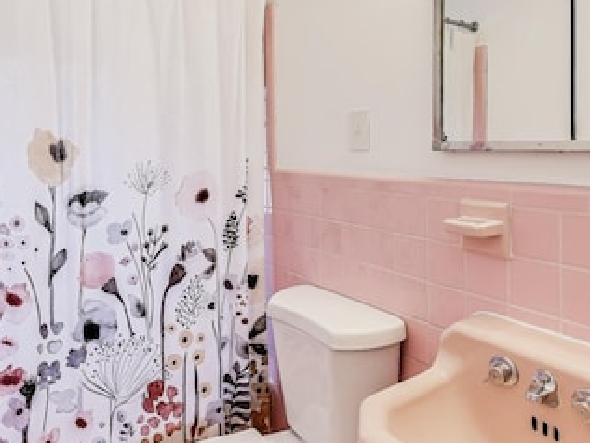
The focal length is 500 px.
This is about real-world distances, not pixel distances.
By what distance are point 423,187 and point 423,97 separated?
21 centimetres

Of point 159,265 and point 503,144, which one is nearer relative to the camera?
point 503,144

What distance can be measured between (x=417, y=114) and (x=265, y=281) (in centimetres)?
81

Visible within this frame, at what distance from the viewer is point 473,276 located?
1141 millimetres

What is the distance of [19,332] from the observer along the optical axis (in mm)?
1250

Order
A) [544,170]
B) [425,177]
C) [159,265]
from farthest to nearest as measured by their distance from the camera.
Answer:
[159,265] > [425,177] > [544,170]

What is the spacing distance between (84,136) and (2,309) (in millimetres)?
504

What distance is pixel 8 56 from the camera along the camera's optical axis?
3.91 feet

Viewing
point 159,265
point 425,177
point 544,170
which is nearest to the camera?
point 544,170

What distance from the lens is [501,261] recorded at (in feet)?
3.56

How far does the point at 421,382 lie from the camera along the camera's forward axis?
1.04 meters

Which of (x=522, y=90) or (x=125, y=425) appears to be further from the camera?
(x=125, y=425)

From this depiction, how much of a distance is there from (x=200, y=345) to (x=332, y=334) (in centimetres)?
54

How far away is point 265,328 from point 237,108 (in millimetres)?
758

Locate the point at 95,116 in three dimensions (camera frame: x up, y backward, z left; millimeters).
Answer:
(297, -1345, 565)

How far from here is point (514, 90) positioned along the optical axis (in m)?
1.07

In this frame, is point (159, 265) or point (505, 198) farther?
point (159, 265)

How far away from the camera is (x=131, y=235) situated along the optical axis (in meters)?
1.42

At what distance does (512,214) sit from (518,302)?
0.59 ft

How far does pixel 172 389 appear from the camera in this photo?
1542mm

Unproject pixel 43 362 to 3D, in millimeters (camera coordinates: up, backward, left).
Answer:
(-381, -1295, 687)

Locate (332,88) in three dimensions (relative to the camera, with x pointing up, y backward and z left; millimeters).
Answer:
(394, -1475, -102)

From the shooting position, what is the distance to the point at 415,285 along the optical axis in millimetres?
1262
